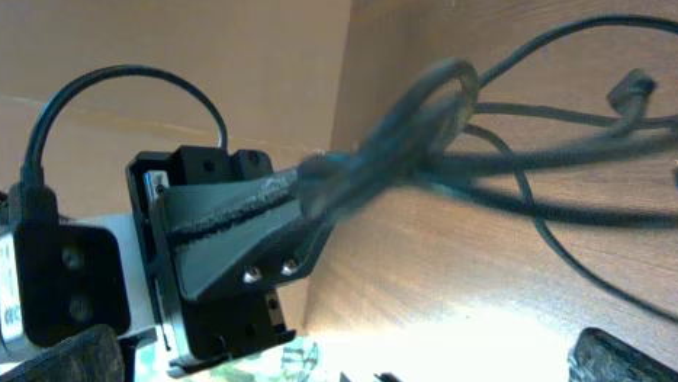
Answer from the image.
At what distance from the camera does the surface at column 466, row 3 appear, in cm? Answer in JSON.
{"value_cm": 64.7}
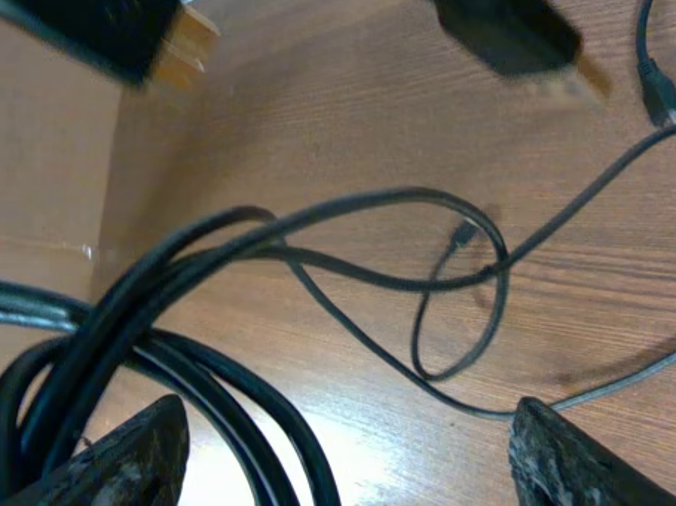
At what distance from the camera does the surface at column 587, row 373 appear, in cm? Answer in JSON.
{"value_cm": 31.3}
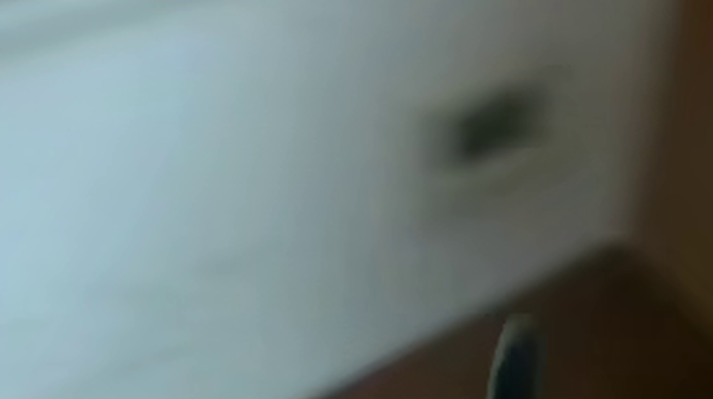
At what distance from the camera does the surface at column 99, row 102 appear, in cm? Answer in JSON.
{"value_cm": 45.9}
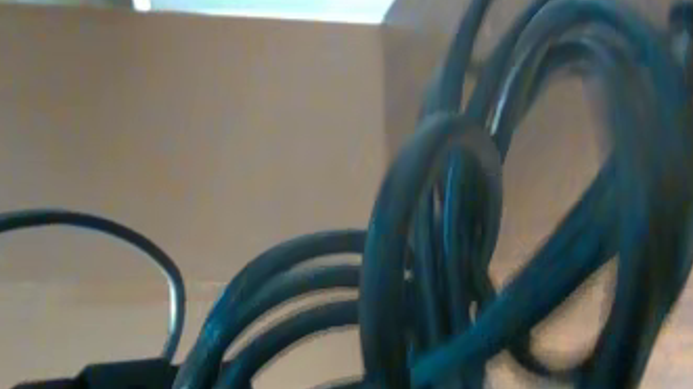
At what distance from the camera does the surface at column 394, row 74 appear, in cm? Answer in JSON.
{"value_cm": 102.6}
